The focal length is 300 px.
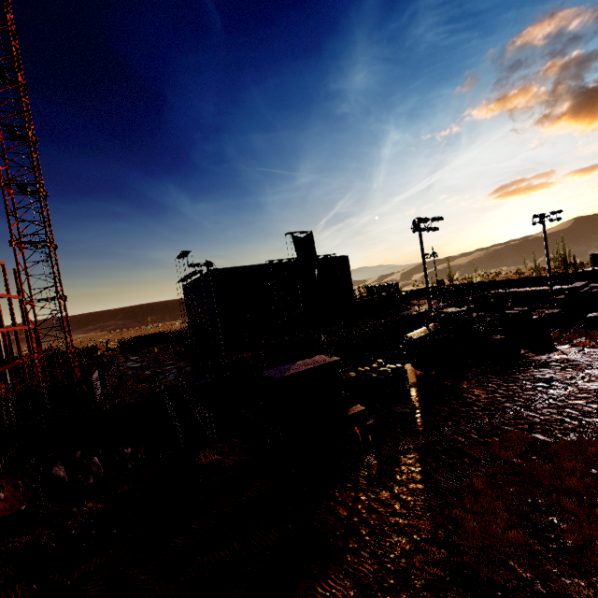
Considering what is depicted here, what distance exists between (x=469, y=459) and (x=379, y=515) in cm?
441

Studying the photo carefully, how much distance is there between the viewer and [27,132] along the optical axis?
85.5 feet

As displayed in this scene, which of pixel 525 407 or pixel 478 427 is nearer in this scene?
pixel 478 427

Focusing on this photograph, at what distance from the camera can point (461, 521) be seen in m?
8.48

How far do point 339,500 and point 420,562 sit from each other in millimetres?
3102

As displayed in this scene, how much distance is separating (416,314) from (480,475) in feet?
150

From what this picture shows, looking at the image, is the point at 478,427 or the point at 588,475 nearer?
the point at 588,475

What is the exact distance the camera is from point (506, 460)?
10812 mm

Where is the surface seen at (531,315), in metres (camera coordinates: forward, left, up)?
(30.52, -23.70, -1.67)

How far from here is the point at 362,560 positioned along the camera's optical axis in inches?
309

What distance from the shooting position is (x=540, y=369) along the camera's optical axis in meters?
18.5

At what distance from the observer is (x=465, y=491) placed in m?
9.59

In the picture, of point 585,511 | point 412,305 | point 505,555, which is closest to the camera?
point 505,555

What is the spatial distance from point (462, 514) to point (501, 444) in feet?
15.0

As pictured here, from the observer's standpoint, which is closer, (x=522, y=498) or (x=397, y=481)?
(x=522, y=498)

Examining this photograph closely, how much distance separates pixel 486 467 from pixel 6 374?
56.8 metres

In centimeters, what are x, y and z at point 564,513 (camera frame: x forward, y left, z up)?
(829, -737, -594)

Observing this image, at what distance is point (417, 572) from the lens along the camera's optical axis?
24.0 ft

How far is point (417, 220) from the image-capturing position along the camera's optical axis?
74.2 ft

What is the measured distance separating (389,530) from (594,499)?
5966mm

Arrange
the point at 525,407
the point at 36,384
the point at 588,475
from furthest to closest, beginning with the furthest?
the point at 36,384 → the point at 525,407 → the point at 588,475

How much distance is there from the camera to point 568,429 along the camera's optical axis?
12.1 meters

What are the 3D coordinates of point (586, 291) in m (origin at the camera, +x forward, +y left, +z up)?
(28.73, -27.61, 0.76)
